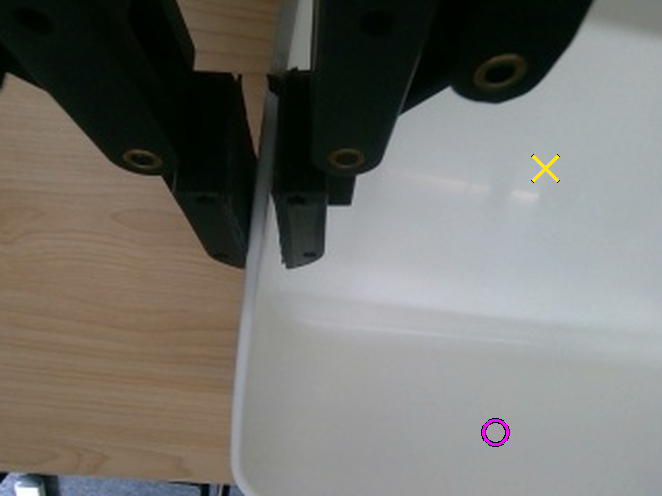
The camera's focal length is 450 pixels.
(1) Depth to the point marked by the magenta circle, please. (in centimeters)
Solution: 19.9
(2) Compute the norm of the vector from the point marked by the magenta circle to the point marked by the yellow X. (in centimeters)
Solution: 11.7
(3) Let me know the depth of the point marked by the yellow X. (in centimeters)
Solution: 19.5
